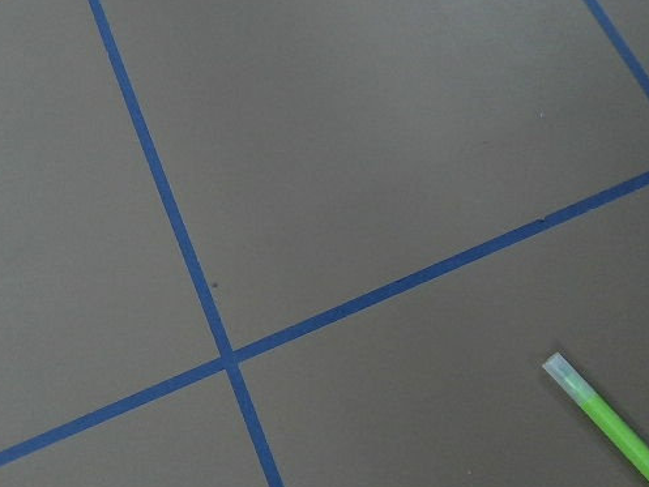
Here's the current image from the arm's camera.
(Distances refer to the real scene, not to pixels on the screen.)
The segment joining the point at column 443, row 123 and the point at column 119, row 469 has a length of 375 mm.
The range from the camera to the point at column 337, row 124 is 514 mm.
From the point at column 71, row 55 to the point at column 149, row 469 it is 365 mm.
